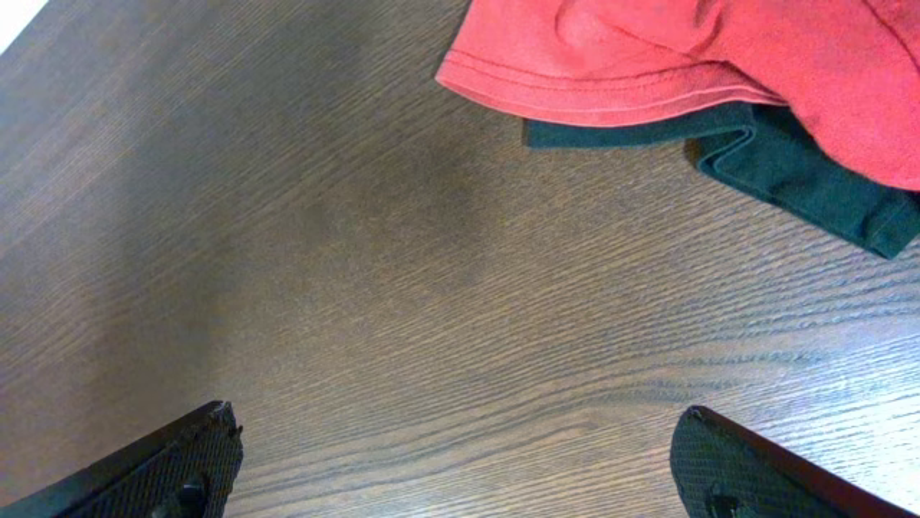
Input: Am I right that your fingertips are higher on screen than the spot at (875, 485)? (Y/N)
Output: Y.
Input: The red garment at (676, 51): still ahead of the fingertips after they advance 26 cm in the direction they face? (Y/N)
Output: N.
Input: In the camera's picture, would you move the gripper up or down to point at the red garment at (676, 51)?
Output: up
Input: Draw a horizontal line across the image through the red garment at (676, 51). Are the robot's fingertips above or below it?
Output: Below.
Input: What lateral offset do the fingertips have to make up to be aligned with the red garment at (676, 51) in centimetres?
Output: right by 9.1
